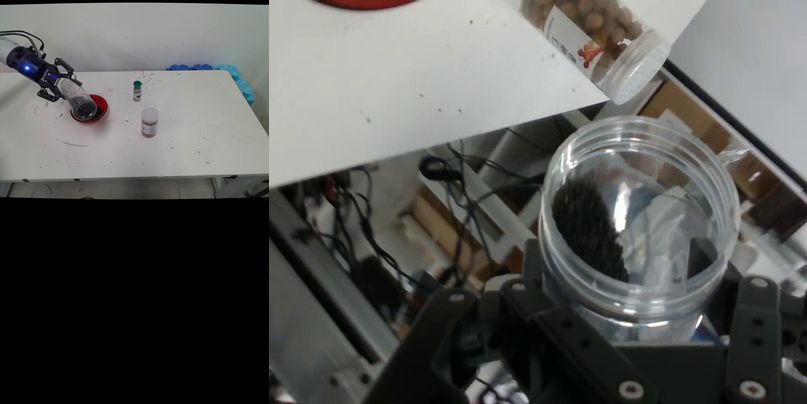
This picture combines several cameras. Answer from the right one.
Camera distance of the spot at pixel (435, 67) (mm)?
422
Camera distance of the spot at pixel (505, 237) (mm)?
1610
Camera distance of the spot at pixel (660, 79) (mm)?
1414
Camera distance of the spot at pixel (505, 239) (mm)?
1610
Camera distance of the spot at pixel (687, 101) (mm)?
1407
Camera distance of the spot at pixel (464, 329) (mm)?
136
